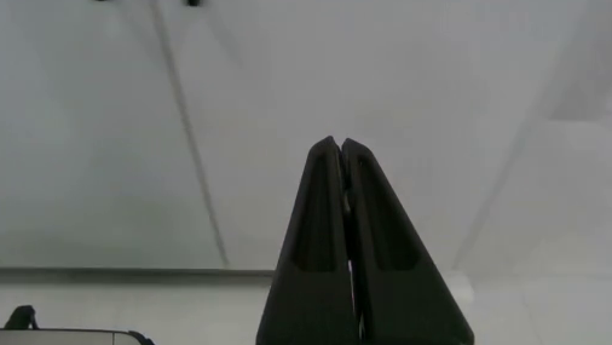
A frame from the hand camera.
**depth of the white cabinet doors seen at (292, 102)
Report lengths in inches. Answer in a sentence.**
From where the picture was taken, the white cabinet doors seen at (292, 102) is about 15.9 in away.

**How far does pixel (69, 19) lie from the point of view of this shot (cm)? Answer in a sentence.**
The range from the camera to pixel (69, 19) is 34.6 cm.

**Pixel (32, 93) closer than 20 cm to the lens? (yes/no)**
No.

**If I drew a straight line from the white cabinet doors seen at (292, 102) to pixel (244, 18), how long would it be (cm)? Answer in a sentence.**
Taking depth into account, the white cabinet doors seen at (292, 102) and pixel (244, 18) are 10.0 cm apart.

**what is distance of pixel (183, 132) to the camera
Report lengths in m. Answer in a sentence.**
Pixel (183, 132) is at a depth of 0.457 m.

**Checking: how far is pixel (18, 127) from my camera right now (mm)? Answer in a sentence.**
Looking through the camera, pixel (18, 127) is about 454 mm away.

